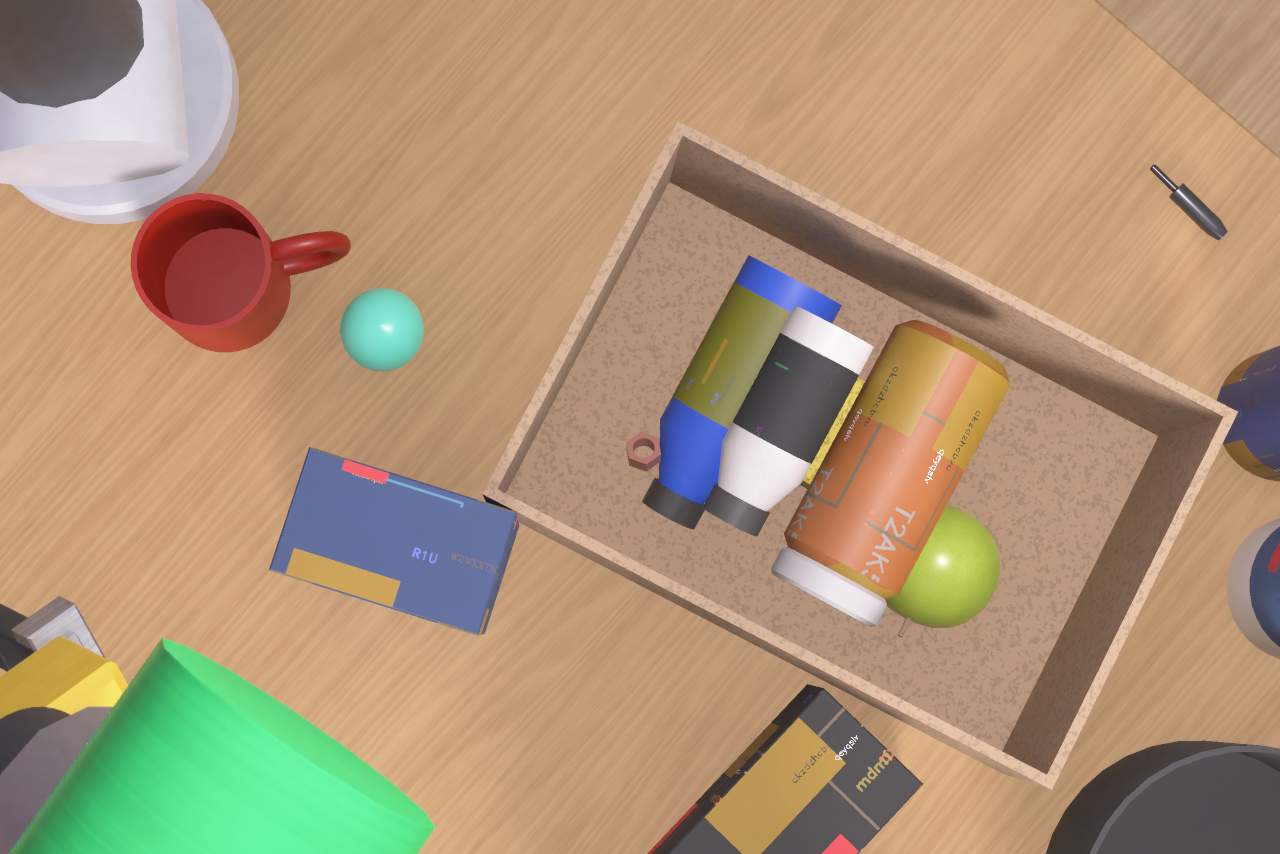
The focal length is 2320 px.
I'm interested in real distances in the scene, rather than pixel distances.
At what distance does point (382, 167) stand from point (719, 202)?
17.8 centimetres

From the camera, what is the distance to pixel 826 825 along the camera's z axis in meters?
1.124

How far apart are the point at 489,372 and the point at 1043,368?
28.7 centimetres

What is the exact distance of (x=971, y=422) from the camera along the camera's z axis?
1.099 metres

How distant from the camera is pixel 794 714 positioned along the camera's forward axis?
1.144 m

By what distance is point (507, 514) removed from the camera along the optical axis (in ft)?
3.429

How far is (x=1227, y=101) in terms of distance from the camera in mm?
2095

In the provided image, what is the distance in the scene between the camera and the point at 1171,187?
1.225 m

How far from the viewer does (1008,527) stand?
3.971 ft

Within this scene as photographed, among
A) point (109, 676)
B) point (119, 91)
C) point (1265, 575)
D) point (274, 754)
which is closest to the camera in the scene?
point (274, 754)

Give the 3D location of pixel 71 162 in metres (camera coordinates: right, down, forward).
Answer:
(-0.270, -0.126, 1.100)

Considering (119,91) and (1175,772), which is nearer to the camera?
(119,91)

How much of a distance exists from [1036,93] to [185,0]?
1.468 ft

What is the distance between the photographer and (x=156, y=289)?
1.172 m

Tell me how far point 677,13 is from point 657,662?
0.342 meters

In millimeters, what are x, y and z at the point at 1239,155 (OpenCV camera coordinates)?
(319, -145, 1235)

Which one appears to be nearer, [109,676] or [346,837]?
[346,837]
